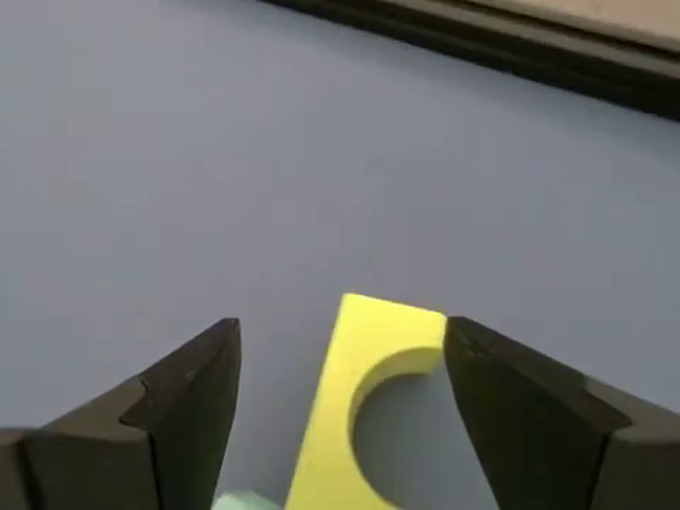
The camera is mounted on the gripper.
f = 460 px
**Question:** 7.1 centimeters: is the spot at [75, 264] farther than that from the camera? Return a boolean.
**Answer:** true

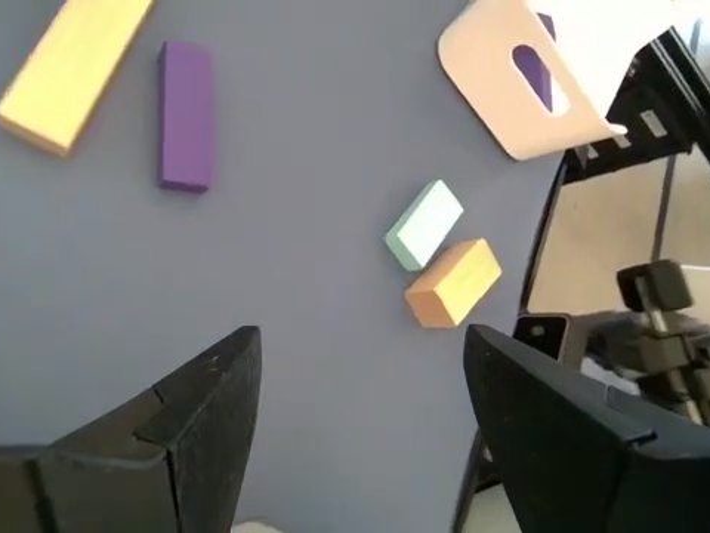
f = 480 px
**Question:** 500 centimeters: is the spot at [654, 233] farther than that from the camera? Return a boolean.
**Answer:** false

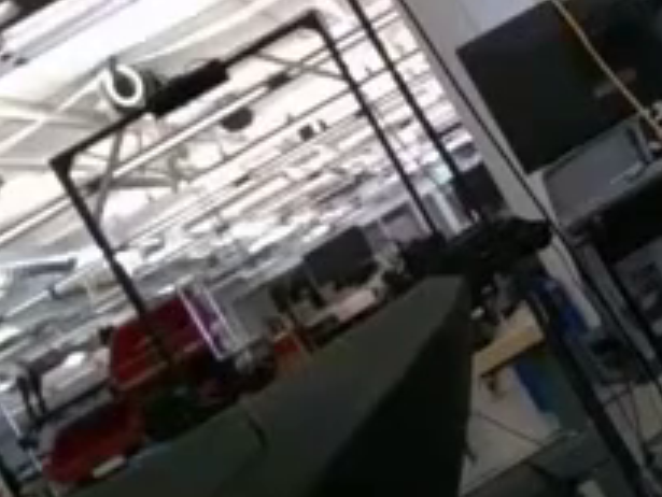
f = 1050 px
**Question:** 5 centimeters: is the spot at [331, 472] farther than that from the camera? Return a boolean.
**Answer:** true

